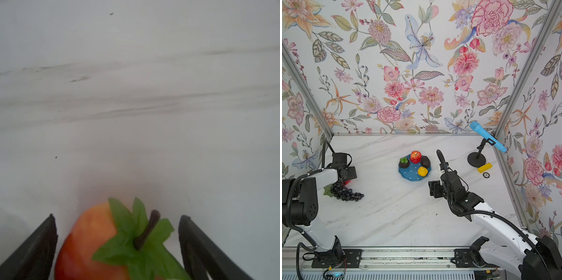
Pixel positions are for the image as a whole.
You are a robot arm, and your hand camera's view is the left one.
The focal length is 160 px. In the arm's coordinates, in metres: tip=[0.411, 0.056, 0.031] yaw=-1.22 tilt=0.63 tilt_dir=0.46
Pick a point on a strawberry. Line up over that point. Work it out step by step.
Strawberry: at (90, 245)
Going straight down, the gripper lands at: (118, 225)
Offset right in the image ≈ -0.013 m
Offset up in the image ≈ -0.004 m
Image right, in the arm's axes = (cos(yaw), sin(yaw)) = (cos(-1.22), sin(-1.22)) = (0.344, -0.939)
Image up, in the arm's axes = (-sin(yaw), cos(yaw)) = (0.939, 0.344)
Move = offset right × image right + offset up × image up = -0.013 × (0.344, -0.939) + (-0.004) × (0.939, 0.344) = (-0.008, 0.011) m
Goal = tip + move = (0.411, 0.056) + (-0.008, 0.011) = (0.403, 0.067) m
Distance to move = √((-0.008)² + 0.011²) = 0.014 m
Lined up before moving (within 0.02 m)? 0.014 < 0.02, so yes
